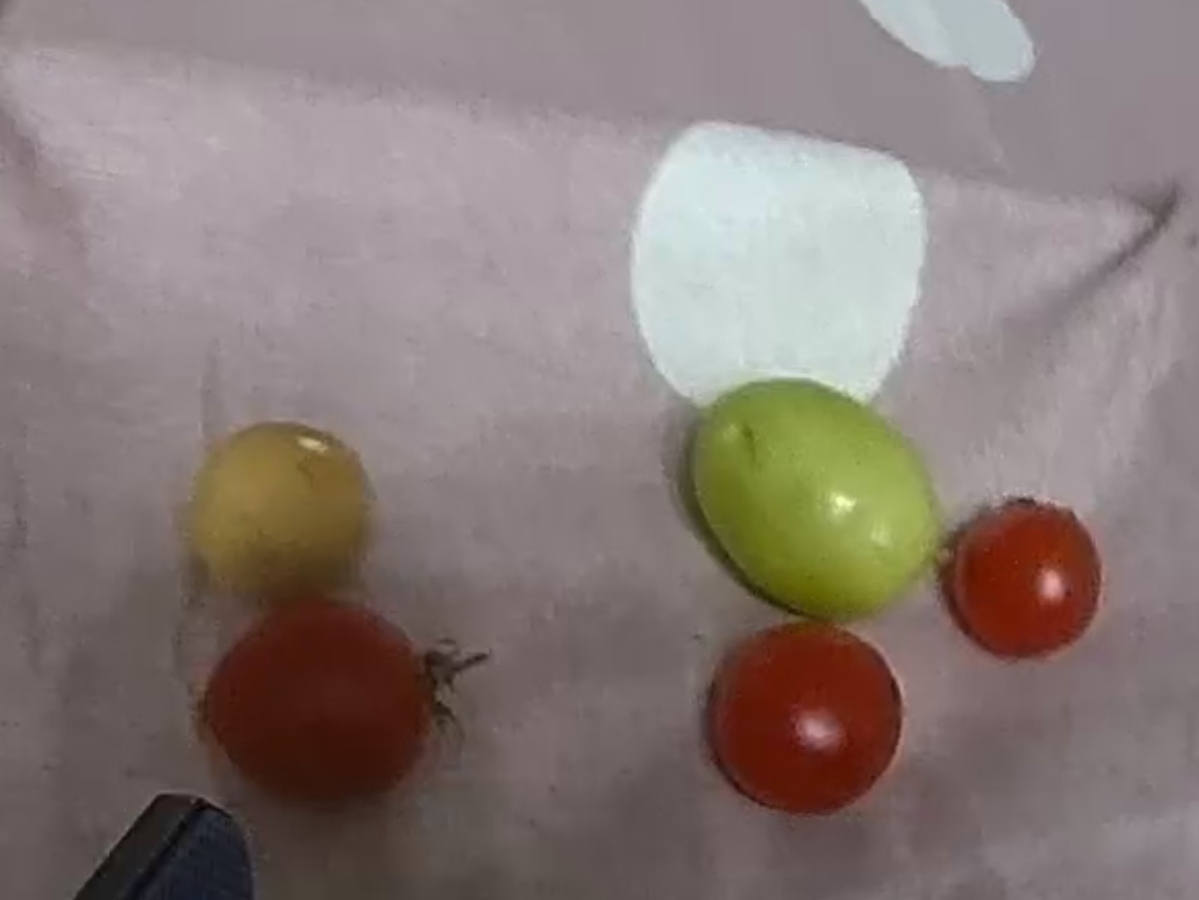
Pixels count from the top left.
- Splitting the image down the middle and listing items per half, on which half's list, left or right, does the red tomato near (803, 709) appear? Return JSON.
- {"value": "right"}
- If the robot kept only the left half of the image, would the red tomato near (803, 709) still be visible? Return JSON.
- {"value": "no"}
